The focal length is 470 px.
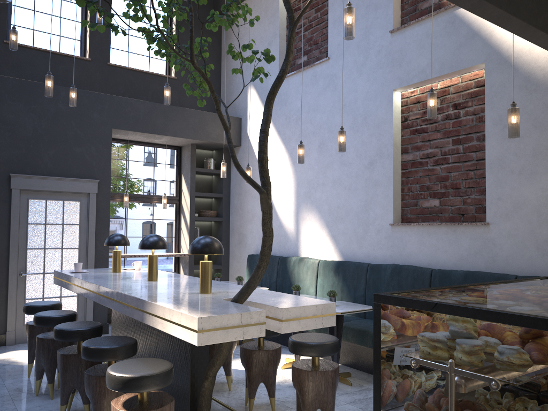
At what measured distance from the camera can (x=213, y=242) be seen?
339 cm

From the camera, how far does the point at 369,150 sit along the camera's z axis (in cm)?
590

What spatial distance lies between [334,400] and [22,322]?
4.73 metres

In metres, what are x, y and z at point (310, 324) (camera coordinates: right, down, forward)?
(0.23, 0.70, 2.93)

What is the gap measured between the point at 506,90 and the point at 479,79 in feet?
1.48

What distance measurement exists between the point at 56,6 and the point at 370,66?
511 cm

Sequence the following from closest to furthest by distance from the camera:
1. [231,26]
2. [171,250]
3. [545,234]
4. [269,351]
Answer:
[231,26]
[269,351]
[545,234]
[171,250]

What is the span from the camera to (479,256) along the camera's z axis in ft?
15.4

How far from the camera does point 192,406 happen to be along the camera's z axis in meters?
3.44

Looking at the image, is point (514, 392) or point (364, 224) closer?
point (514, 392)

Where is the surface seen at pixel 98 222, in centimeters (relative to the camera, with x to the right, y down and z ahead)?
(-253, 18, 685)

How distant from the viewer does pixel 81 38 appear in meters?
7.71

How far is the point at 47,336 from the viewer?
4.28 meters

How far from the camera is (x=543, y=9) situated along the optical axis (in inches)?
92.8

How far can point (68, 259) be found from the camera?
260 inches

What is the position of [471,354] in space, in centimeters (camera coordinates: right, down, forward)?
(54, 39, 129)

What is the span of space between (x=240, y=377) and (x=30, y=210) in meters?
3.68

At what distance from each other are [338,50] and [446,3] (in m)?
1.56

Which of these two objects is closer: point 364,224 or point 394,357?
point 394,357

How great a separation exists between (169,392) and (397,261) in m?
2.98

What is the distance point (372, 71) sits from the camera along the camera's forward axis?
590 cm

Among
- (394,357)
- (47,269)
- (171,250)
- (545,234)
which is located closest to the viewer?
(394,357)

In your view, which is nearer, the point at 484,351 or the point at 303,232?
the point at 484,351
